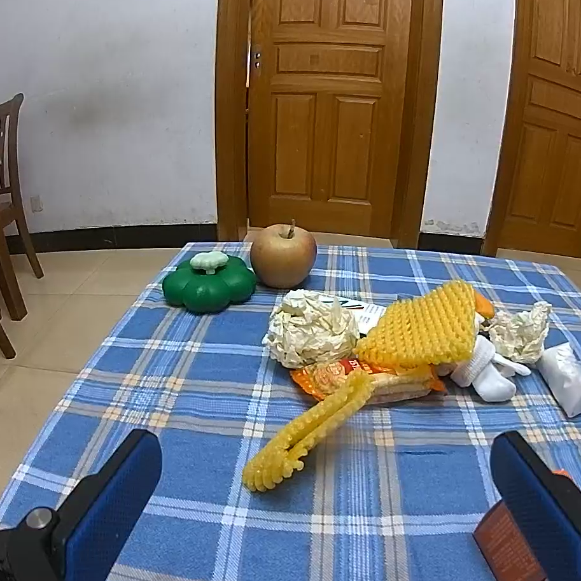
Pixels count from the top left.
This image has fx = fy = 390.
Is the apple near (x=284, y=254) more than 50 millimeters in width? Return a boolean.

True

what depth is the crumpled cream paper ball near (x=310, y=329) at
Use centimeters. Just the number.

28.5

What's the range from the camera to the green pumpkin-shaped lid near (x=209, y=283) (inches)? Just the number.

14.2

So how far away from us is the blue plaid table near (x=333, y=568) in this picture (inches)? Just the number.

6.6

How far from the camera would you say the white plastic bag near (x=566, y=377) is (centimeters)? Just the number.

26.8

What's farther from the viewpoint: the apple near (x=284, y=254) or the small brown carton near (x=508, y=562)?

apple

